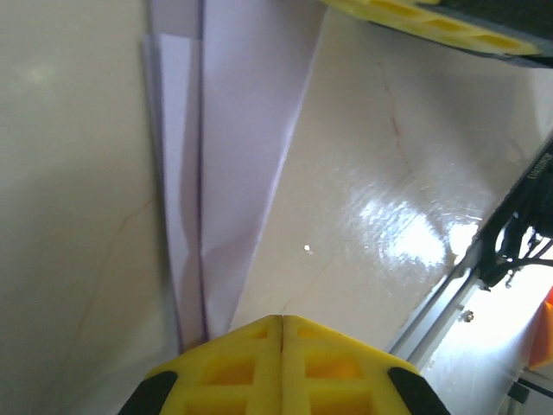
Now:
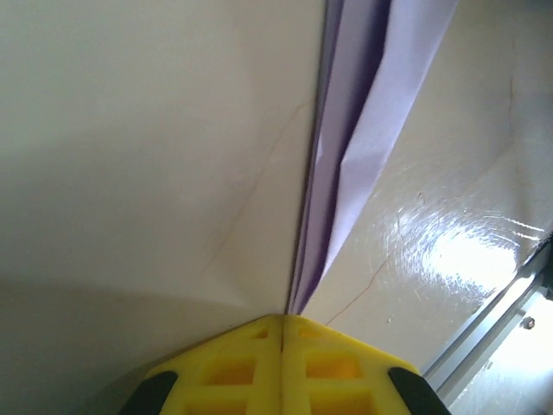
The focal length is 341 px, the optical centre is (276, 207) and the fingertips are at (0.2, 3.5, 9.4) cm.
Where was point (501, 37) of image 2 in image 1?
[370, 85]
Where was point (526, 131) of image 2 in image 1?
[425, 158]
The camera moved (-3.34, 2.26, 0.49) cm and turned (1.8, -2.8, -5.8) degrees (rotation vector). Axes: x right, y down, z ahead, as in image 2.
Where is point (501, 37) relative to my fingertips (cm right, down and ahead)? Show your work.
Same point in image 1: (370, 85)
Lens distortion: small
Without the rotation = (370, 85) rotated by (-1.8, 2.8, 5.8) degrees = (399, 106)
Parallax in x = 399 - 501 = -102 px
Pixels from centre = 399 - 276 = 123 px
Depth = (focal length × move right - pixels from centre × move ahead) / parallax = (341 × (-3.34) - 123 × 0.49) / (-102) = (-1138.94 - 60.27) / (-102) = -1199.21 / (-102) = 11.8 cm
Right of the camera = (x - centre x) × depth / focal length = (501 - 276) × 11.8 / 341 = 7.8 cm
Down from the camera = (y - centre y) × depth / focal length = (37 - 207) × 11.8 / 341 = -5.9 cm
From the fingertips = (right, down, depth) - fingertips = (7.8, -5.9, 11.8) - (0.2, 3.5, 9.4) = (7.6, -9.4, 2.4) cm
Between the fingers? no
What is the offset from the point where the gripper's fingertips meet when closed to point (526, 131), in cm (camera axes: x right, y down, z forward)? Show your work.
Same point in image 1: (425, 158)
Lens distortion: small
Without the rotation = (425, 158) rotated by (-1.8, 2.8, 5.8) degrees = (449, 184)
Parallax in x = 449 - 526 = -77 px
Pixels from centre = 449 - 276 = 173 px
Depth = (focal length × move right - pixels from centre × move ahead) / parallax = (341 × (-3.34) - 173 × 0.49) / (-77) = (-1138.94 - 84.77) / (-77) = -1223.71 / (-77) = 15.9 cm
Right of the camera = (x - centre x) × depth / focal length = (526 - 276) × 15.9 / 341 = 11.7 cm
Down from the camera = (y - centre y) × depth / focal length = (131 - 207) × 15.9 / 341 = -3.5 cm
From the fingertips = (right, down, depth) - fingertips = (11.7, -3.5, 15.9) - (0.2, 3.5, 9.4) = (11.5, -7.0, 6.5) cm
Between the fingers? no
